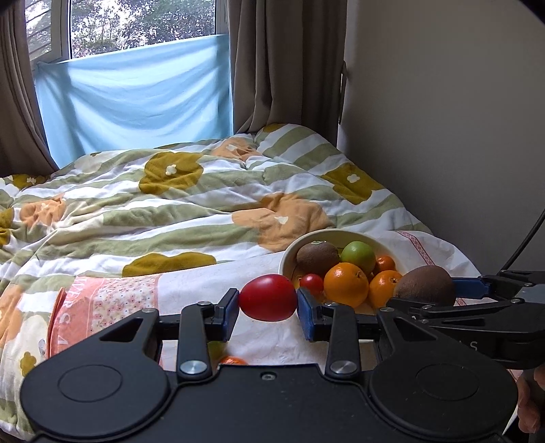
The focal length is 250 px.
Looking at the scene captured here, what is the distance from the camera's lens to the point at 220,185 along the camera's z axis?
82.1cm

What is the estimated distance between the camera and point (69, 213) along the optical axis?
2.371ft

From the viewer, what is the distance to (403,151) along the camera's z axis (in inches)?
37.98

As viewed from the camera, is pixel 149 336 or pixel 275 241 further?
pixel 275 241

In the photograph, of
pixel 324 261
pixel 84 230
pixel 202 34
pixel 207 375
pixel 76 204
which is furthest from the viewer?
pixel 202 34

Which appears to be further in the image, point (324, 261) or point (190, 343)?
point (324, 261)

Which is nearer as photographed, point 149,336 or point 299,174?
point 149,336

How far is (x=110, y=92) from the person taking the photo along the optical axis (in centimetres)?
102.6

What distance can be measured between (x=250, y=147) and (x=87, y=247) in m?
0.836

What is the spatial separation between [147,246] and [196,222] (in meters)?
0.160

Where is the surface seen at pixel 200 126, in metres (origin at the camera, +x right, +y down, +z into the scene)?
(-0.400, -0.640, 1.348)

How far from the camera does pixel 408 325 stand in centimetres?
8.5

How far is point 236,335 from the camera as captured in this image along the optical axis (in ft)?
0.976

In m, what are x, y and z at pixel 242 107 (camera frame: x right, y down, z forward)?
(-0.133, -0.658, 1.177)

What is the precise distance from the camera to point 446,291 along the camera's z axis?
0.552ft

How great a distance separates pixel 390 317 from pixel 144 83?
59.08 inches

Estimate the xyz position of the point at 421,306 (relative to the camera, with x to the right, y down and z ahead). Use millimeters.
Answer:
(104, 48, 146)

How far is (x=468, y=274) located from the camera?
0.344 m

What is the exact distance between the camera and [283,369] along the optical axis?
63 millimetres

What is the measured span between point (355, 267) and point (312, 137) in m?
0.906

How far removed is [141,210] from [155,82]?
86.3 cm

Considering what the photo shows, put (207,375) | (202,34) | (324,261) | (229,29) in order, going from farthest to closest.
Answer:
(202,34) > (229,29) > (324,261) > (207,375)

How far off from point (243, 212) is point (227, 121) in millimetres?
889
